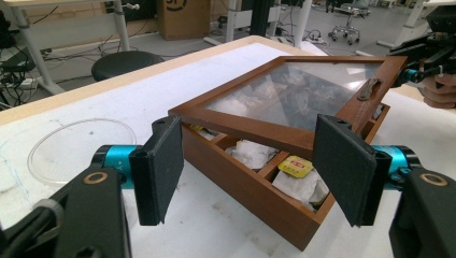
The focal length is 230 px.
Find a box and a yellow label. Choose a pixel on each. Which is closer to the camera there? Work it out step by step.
Box: at (183, 18), depth ≈ 258.5 cm
Yellow label: at (295, 166), depth ≈ 23.2 cm
Comparison: 23.2 < 258.5
Closer: yellow label
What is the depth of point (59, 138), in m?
0.186
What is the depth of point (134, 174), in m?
0.075
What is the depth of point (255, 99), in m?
0.298
